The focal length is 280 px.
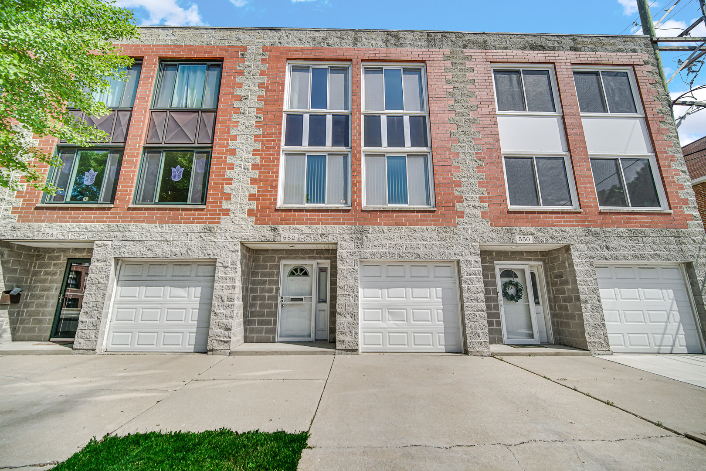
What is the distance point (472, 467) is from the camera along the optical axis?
268 centimetres

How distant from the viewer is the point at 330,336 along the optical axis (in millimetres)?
7879

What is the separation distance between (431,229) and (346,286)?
2733mm

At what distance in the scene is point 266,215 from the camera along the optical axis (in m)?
7.59

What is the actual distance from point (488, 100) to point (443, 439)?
28.9 feet

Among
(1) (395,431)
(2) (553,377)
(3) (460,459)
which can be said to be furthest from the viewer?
(2) (553,377)

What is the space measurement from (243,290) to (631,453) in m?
7.55

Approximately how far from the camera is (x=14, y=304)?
7.45m

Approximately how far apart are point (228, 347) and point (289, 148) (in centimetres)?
552

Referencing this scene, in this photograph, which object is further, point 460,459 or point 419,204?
point 419,204

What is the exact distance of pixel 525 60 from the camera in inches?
344

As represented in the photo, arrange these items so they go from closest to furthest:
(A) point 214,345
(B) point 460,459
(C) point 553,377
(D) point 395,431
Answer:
(B) point 460,459, (D) point 395,431, (C) point 553,377, (A) point 214,345

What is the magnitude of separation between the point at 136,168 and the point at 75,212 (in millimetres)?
1872

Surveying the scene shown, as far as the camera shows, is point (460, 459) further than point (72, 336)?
No

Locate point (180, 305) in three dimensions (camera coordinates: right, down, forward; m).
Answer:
(-4.46, 1.81, 7.30)

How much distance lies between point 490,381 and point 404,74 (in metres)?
8.59

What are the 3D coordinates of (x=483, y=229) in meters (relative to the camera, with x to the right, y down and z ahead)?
(3.52, -0.17, 7.61)

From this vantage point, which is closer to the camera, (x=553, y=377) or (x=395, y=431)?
(x=395, y=431)

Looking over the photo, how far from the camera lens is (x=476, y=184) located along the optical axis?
7879 mm

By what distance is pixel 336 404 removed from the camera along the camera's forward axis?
4.06m

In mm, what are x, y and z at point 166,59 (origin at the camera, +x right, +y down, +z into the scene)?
(-5724, -5390, 8641)

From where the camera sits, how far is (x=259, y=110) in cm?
823

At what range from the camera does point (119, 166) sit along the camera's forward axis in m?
7.91
